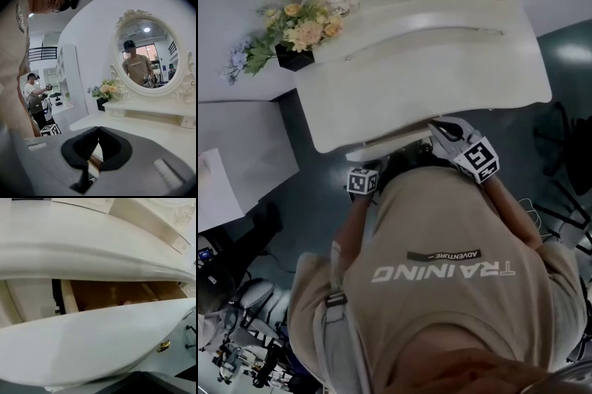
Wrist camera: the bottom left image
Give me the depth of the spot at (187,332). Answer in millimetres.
roughly 1111 mm
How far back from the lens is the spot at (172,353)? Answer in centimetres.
roughly 85.6 cm
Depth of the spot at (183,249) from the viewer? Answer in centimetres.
roughly 48.8 cm
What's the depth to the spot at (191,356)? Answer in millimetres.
roughly 831 mm
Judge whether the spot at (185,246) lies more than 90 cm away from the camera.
no
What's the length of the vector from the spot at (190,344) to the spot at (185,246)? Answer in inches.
roughly 52.0 in
